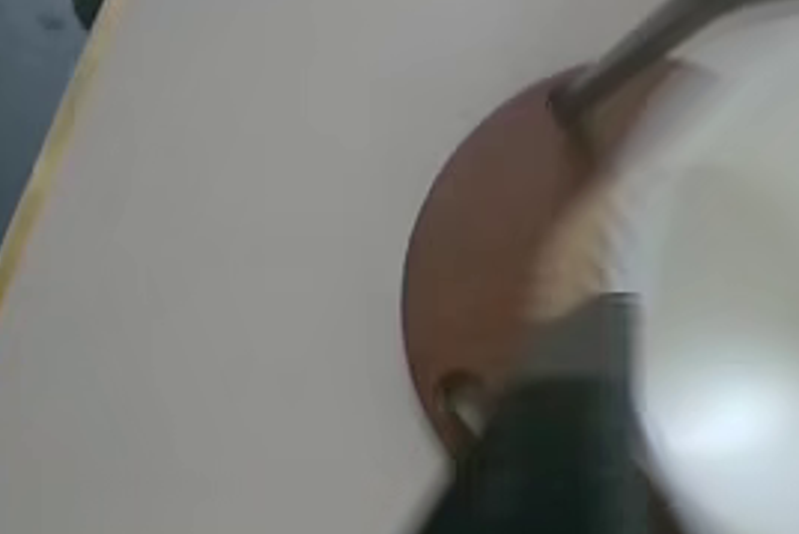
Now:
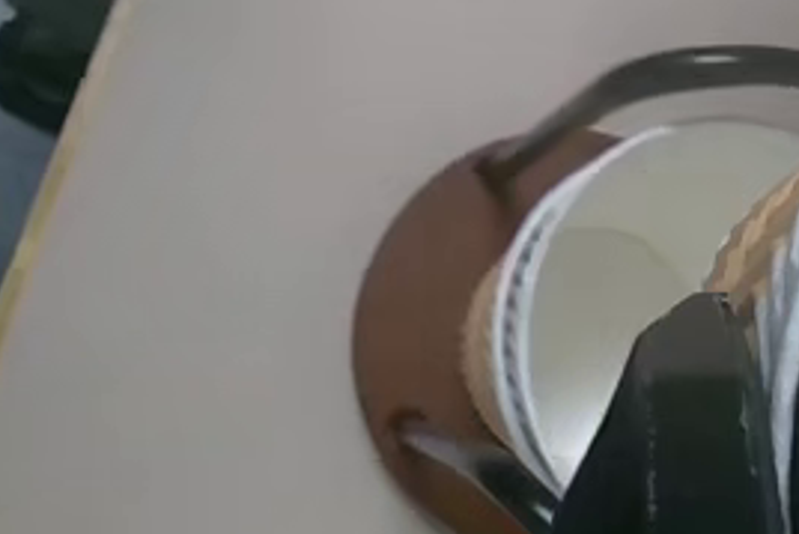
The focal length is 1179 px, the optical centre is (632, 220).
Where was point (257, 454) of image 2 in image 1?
[290, 417]
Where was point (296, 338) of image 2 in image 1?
[337, 287]
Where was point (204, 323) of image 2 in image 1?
[234, 266]
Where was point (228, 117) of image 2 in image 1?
[267, 34]
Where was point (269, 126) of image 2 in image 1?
[314, 45]
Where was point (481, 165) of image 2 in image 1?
[555, 94]
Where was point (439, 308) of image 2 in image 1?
[500, 259]
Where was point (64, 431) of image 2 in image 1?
[76, 381]
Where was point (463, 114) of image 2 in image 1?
[535, 38]
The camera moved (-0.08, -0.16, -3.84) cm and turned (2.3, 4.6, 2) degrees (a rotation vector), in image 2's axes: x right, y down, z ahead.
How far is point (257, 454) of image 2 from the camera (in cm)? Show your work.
In image 1: (290, 417)
Lens distortion: small
Corrected for the turn = (290, 417) rotated by (-2.3, -4.6, -2) degrees = (190, 486)
Parallax in x = 190 - 257 = -67 px
Pixels from centre = 190 - 632 = -442 px
Depth = (focal length · move right - pixels from centre · move ahead) / parallax = (1179 · (-0.08) - (-442) · (-3.84)) / (-67) = (-94.32 - 1697.28) / (-67) = -1791.6 / (-67) = 26.7 cm
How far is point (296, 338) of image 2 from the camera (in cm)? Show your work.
In image 1: (337, 287)
Lens distortion: small
Corrected for the turn = (337, 287) rotated by (-2.3, -4.6, -2) degrees = (236, 349)
Parallax in x = 236 - 296 = -60 px
Pixels from centre = 236 - 632 = -396 px
Depth = (focal length · move right - pixels from centre · move ahead) / parallax = (1179 · (-0.08) - (-396) · (-3.84)) / (-60) = (-94.32 - 1520.64) / (-60) = -1614.96 / (-60) = 26.9 cm
